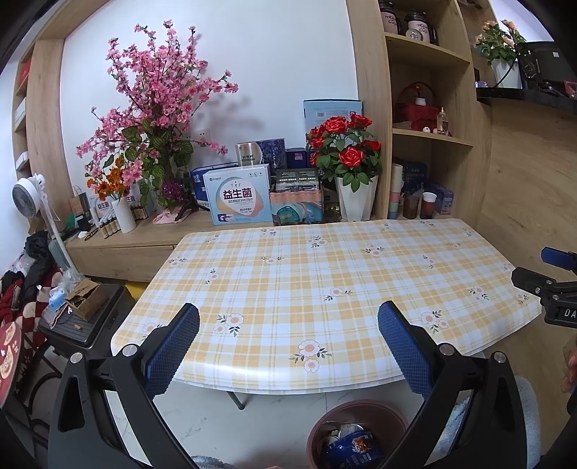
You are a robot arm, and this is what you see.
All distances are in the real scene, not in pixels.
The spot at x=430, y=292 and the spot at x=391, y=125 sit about 55.2 centimetres from each other.
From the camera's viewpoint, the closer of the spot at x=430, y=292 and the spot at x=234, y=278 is the spot at x=430, y=292.
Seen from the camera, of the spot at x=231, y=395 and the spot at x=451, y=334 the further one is the spot at x=231, y=395.
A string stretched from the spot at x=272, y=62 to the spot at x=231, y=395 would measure 140.0 centimetres.
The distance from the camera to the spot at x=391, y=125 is 62.8 centimetres.
